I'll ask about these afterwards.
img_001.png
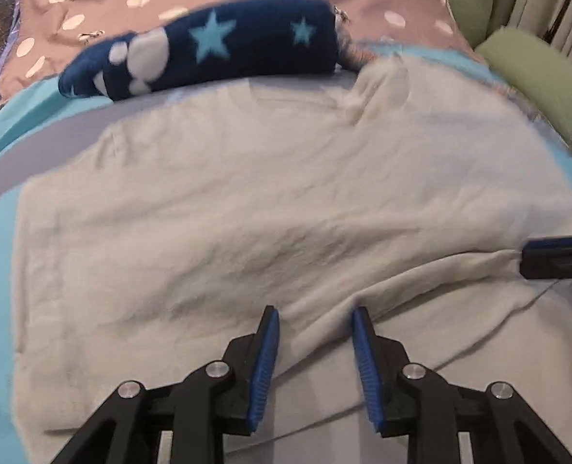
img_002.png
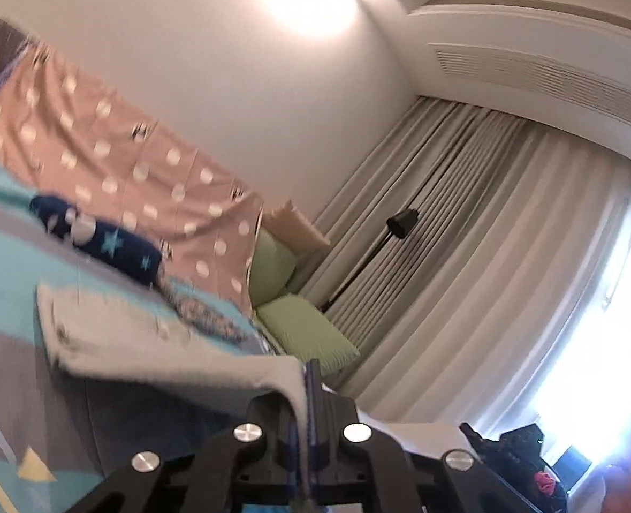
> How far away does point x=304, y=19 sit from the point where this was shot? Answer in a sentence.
It's 60 inches away.
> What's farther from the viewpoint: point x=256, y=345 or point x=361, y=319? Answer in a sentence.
Point x=361, y=319 is more distant.
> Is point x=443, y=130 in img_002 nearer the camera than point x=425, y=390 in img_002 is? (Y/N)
N
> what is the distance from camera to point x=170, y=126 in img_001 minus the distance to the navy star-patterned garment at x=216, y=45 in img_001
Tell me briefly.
-2 inches.
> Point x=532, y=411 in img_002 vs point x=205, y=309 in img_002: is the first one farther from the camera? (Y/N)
Y
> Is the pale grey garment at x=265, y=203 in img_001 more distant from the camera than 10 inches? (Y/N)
N
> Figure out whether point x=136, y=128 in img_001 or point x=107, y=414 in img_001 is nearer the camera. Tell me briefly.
Going with point x=107, y=414 in img_001.
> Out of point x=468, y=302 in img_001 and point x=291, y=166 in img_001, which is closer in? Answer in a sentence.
That's point x=468, y=302 in img_001.
